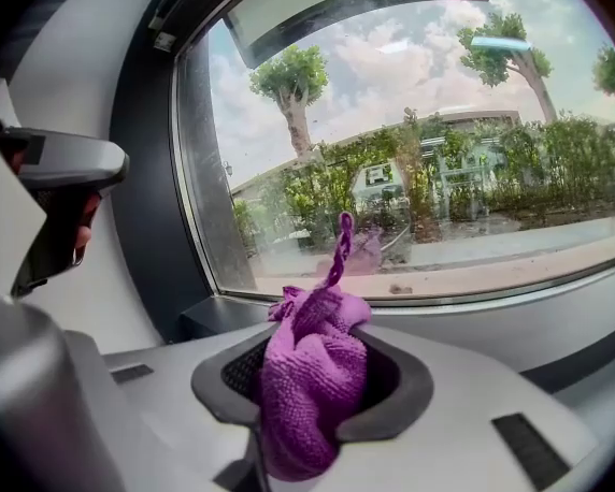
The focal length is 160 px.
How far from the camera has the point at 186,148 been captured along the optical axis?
0.238 metres

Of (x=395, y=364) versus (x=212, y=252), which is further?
(x=212, y=252)

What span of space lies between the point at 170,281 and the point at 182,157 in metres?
0.221

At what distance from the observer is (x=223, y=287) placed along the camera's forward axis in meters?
0.287

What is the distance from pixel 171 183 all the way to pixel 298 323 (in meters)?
0.305

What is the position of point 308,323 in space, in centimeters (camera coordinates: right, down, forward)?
(0.0, 4.6, 9.1)

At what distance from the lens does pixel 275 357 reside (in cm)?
7.1

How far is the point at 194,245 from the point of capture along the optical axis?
0.257 meters

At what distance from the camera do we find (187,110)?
8.61 inches

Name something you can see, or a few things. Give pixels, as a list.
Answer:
- window (455,164)
- bunched purple cloth (303,395)

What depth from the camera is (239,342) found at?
0.075 metres

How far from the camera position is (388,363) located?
61mm

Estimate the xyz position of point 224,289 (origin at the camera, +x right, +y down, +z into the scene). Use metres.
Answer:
(-0.158, 0.083, 0.286)

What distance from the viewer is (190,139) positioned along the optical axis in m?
0.241

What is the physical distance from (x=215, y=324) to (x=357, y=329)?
0.188 metres

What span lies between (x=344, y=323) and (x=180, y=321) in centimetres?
28.4
